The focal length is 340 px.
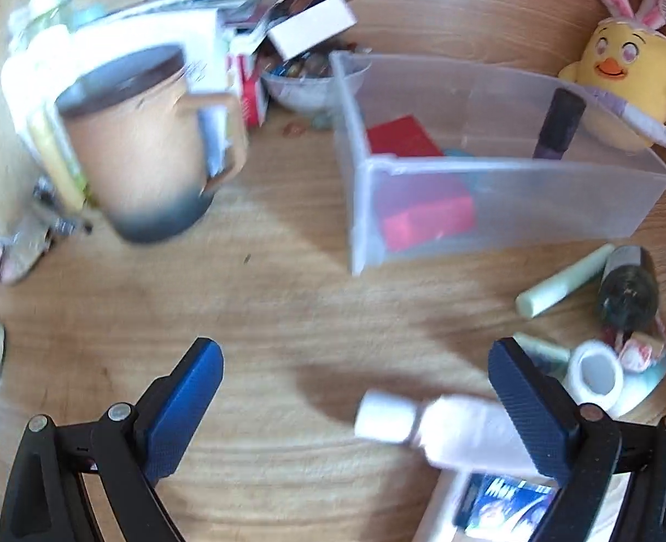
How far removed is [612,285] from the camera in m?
0.143

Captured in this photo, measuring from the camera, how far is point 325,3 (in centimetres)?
22.3

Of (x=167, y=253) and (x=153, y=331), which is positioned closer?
(x=153, y=331)

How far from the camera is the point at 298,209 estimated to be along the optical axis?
0.230 meters

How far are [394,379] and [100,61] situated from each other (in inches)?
11.06

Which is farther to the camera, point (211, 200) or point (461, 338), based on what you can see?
point (211, 200)

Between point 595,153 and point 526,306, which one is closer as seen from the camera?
point 526,306

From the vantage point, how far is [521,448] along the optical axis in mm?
110

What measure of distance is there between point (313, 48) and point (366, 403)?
0.289 meters

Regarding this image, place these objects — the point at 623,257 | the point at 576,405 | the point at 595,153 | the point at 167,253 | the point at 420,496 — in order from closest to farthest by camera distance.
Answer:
the point at 576,405 < the point at 420,496 < the point at 623,257 < the point at 167,253 < the point at 595,153

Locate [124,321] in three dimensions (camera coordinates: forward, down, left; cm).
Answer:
(17.6, 3.2, 12.8)

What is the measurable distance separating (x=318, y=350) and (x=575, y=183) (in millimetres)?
172

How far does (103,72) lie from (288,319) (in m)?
0.196

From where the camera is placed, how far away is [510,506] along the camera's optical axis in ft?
0.320

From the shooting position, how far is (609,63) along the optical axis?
227 mm

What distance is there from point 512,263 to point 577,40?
385mm

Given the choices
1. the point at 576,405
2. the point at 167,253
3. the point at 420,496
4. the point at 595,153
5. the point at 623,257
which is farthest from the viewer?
the point at 595,153

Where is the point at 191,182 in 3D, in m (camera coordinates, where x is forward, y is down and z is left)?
(0.193, -0.054, 0.090)

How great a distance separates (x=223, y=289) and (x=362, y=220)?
9.2cm

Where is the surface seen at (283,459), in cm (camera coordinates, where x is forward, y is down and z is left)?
(13.5, 8.6, 2.4)

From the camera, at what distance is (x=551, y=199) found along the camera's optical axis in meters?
0.163

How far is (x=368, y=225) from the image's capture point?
0.167m

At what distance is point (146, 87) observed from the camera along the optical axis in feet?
0.438
